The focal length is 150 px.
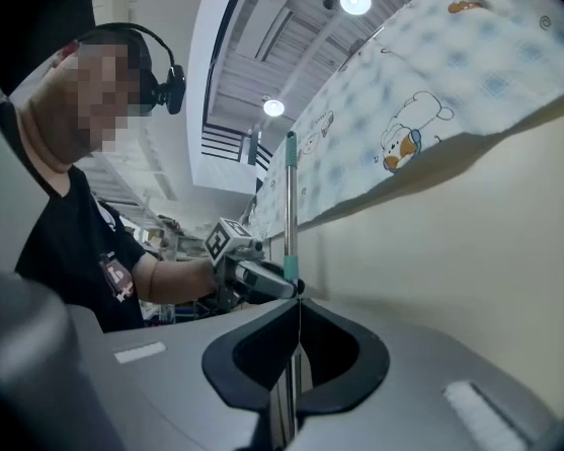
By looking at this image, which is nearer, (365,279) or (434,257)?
(434,257)

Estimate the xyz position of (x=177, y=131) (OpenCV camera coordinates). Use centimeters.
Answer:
(-110.1, -96.3, 129.6)

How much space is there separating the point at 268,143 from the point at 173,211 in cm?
322.7

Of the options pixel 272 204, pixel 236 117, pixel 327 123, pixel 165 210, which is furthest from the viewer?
pixel 236 117

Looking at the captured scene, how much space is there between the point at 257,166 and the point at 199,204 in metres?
1.352

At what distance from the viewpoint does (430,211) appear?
0.132m

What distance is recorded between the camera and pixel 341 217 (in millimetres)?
281

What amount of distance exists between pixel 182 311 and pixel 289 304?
10.975 feet

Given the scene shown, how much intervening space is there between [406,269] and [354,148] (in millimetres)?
212

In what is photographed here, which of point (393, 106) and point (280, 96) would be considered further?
point (280, 96)

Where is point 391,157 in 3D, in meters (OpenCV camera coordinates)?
(0.138, -0.088, 0.156)

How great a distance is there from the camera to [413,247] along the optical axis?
5.86 inches

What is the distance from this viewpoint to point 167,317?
6.748 feet

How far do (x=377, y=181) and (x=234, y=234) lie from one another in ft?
0.789

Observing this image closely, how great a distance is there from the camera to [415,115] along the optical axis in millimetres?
116

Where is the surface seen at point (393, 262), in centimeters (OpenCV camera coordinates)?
(15.0, 5.2, 17.3)

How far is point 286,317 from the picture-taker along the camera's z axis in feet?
0.284

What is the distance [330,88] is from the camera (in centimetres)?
32.8

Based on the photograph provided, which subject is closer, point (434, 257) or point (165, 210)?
point (434, 257)

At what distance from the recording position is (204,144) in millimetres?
2581

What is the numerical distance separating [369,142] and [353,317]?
0.249 metres

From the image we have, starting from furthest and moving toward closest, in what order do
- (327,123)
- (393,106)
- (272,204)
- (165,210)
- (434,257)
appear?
(165,210), (272,204), (327,123), (393,106), (434,257)

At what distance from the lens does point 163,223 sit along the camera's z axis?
2190 millimetres
